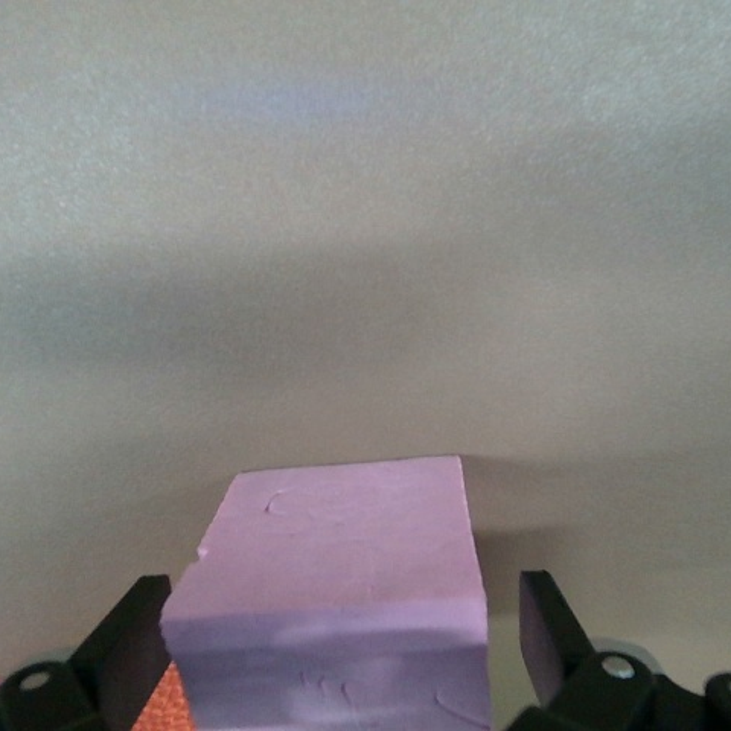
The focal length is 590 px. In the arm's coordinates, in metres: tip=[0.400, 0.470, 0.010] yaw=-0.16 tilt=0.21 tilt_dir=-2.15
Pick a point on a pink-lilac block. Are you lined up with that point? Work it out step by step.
Pink-lilac block: at (337, 587)
Where the gripper would land: (354, 553)
Offset right in the picture ≈ 0.004 m
Offset up in the picture ≈ 0.028 m (measured parallel to the ground, though from here the point appears below the landing spot)
Picture right, in the arm's axes = (cos(yaw), sin(yaw)) = (cos(-0.16), sin(-0.16)) = (0.987, -0.159)
Picture up, in the arm's axes = (-sin(yaw), cos(yaw)) = (0.159, 0.987)
Move = offset right * picture right + offset up * picture up = 0.004 * (0.987, -0.159) + 0.028 * (0.159, 0.987) = (0.008, 0.027) m
New position = tip + move = (0.400, 0.470) + (0.008, 0.027) = (0.408, 0.497) m
Distance to move = sqrt(0.008^2 + 0.027^2) = 0.028 m
Lined up (within 0.02 m)? 0.028 >= 0.02, so no
